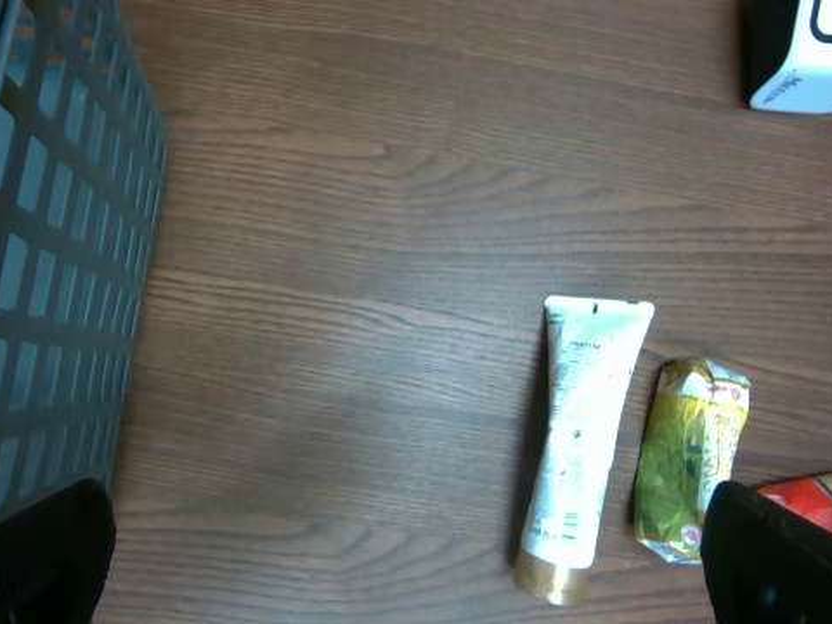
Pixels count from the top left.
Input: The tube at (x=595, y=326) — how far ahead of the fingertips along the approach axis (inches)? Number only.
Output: 11.1
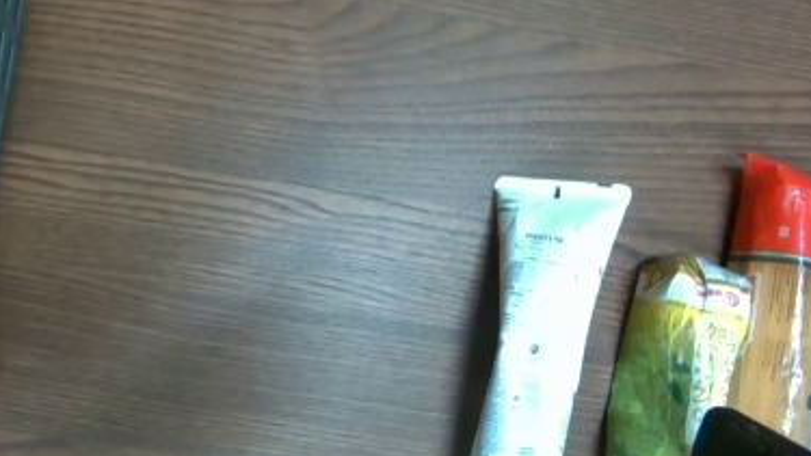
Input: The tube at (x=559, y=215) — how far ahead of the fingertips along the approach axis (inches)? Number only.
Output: 11.1
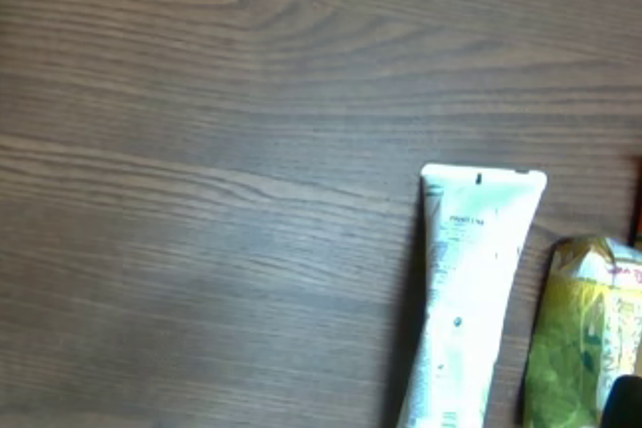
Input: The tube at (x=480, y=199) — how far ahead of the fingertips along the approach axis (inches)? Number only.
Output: 11.1
